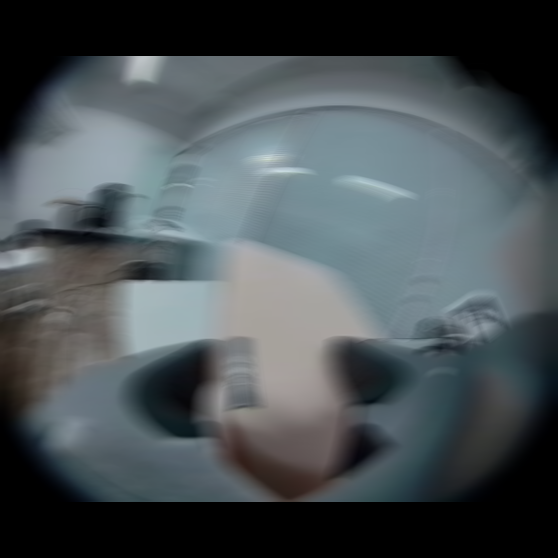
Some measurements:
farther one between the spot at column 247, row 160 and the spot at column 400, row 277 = The spot at column 247, row 160.
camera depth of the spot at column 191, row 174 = 166 centimeters.
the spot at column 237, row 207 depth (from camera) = 104 centimeters.
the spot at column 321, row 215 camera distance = 72 centimeters.
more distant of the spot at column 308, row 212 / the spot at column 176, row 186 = The spot at column 176, row 186.
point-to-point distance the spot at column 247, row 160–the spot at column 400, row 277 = 155 centimeters.
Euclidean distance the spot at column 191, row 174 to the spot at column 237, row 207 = 175 centimeters.
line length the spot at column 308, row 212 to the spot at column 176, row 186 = 361 centimeters.
